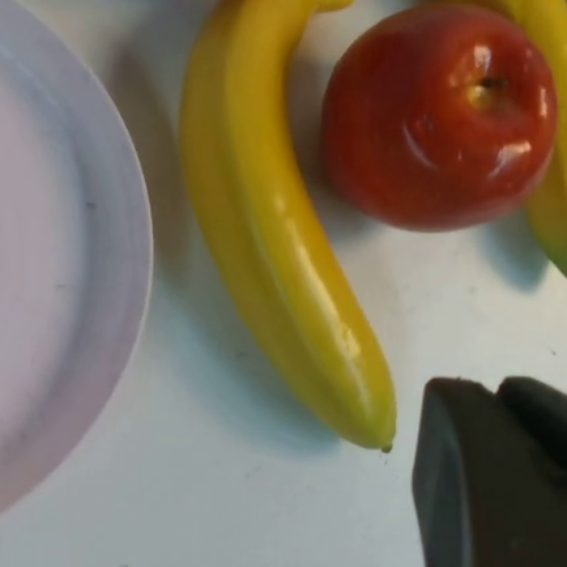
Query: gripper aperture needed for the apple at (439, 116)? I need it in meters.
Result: 0.08 m.
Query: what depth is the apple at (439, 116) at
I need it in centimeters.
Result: 25 cm.
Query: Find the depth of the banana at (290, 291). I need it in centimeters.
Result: 25 cm.
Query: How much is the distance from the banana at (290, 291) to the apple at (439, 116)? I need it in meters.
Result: 0.07 m.
